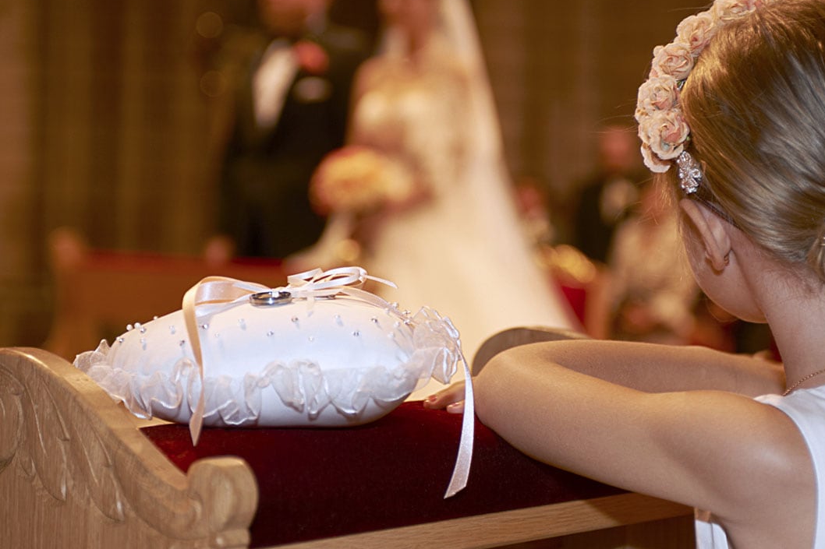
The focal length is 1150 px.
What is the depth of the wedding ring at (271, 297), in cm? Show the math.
Edges: (249, 299), (292, 297)
Actual size: about 5.0 cm
Apparent size = sqrt((292 - 249)^2 + (299 - 297)^2) = 43 px
Distance from the camera = focal length * actual size / apparent size = 1150 * 5.0 / 43 = 133.7 cm
